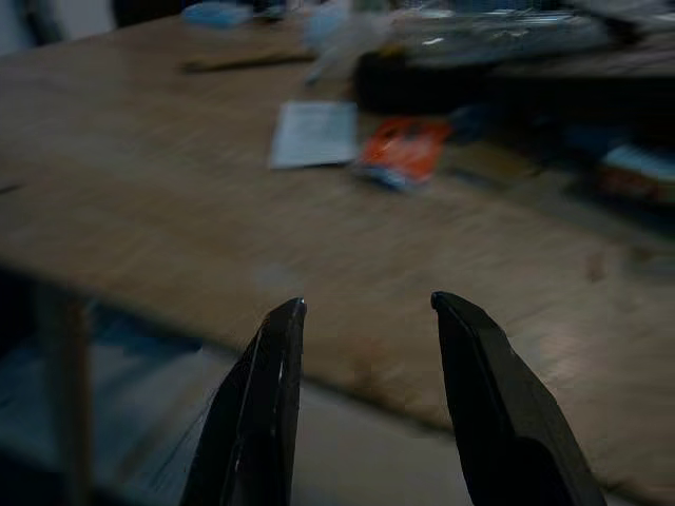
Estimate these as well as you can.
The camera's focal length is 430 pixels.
the point at (545,244) observed depth = 0.230 m
the point at (541,254) depth = 0.223 m
the small orange wrapper at (406,149) camera range = 0.302 m
the point at (624,402) z distance from camera = 0.155 m
larger camera distance the point at (283,214) or the white paper slip at (315,133) = the white paper slip at (315,133)
